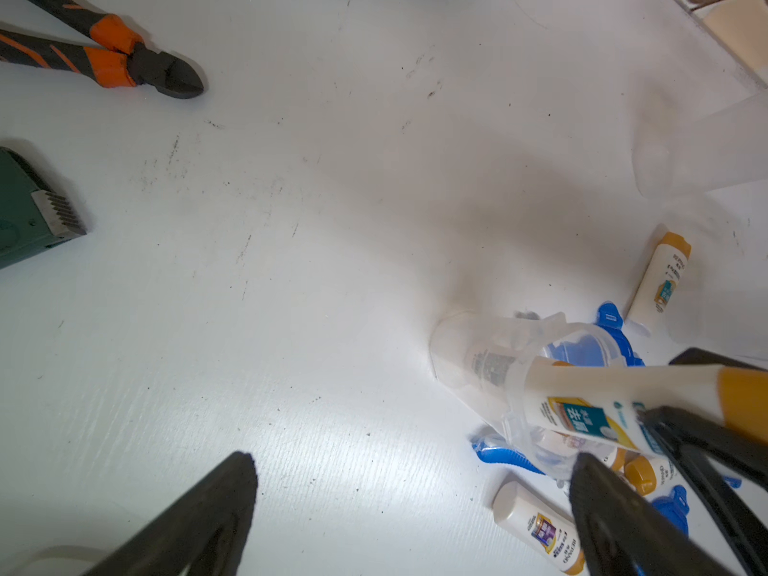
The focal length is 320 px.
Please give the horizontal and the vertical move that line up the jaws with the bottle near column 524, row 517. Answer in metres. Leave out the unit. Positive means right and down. [+0.106, +0.230]
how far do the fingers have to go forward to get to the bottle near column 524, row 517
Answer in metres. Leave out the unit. 0.116
